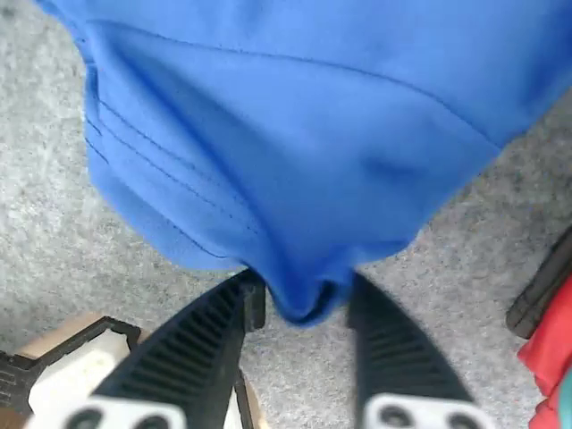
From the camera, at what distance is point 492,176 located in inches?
6.33

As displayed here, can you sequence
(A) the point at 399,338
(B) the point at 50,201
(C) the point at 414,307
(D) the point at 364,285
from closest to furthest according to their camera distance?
(A) the point at 399,338 → (D) the point at 364,285 → (B) the point at 50,201 → (C) the point at 414,307

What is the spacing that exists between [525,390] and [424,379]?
0.552 feet

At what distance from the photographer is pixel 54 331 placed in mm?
200

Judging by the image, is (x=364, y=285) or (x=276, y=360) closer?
(x=364, y=285)

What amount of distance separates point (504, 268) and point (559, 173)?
0.046 m

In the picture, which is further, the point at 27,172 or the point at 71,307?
the point at 71,307

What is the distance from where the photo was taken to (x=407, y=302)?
0.188 m

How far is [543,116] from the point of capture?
0.150 m

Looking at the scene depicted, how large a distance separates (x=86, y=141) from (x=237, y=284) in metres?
0.087

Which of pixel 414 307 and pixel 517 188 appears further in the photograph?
pixel 414 307

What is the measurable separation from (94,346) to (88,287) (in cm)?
2.8

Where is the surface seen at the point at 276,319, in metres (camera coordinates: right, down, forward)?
(-0.008, 0.050, 0.193)

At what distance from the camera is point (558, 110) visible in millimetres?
149

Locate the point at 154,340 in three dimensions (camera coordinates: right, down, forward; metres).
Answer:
(-0.032, 0.029, 0.093)

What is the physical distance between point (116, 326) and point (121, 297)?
18mm

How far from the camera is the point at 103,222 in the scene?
17.3cm

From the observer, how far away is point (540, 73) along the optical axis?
131mm

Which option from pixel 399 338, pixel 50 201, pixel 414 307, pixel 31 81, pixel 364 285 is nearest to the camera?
pixel 399 338

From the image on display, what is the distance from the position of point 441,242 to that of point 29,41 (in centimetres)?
17.6

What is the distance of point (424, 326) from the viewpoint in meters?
0.195

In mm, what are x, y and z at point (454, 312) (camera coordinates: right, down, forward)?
(75, 46, 191)

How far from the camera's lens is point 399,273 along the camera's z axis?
18.1cm
